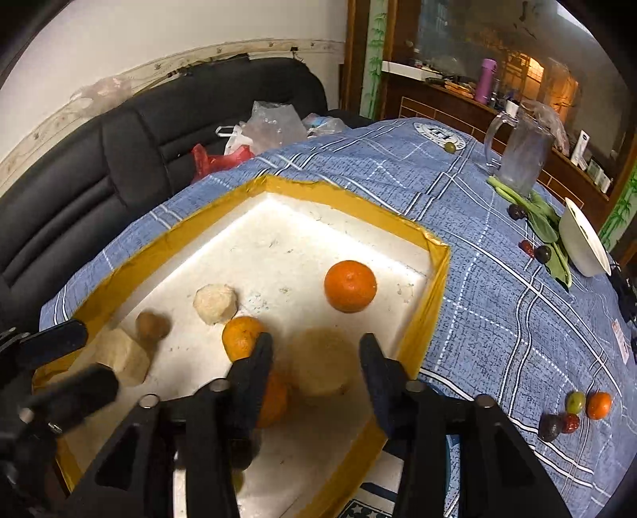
What's the orange at 350,283's width (cm)? Answer in JSON.
=> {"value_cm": 3.6}
camera to the orange at 350,283 distance pls
I need it in cm. Answer in JSON.
=> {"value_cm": 15.6}
Measure how far the tray at 268,240 and the orange at 350,283 are from each other. I need it in cm. Answer in JSON.
=> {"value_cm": 9.1}
Let me know the depth of the tray at 268,240. I need it in cm. Answer in JSON.
=> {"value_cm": 21.1}
